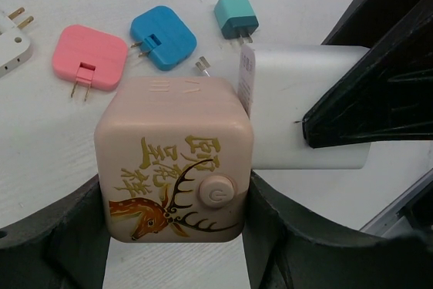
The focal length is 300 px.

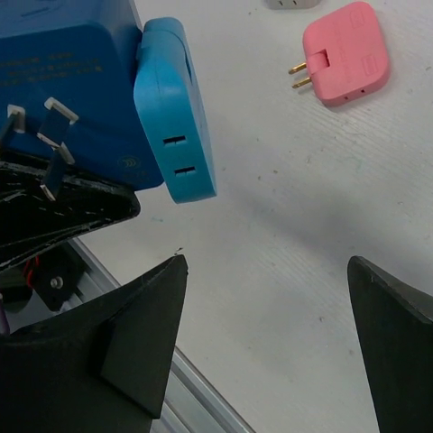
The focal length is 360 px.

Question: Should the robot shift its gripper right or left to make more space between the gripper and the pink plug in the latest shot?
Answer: Left.

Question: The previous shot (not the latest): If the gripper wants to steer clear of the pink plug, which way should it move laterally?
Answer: Right.

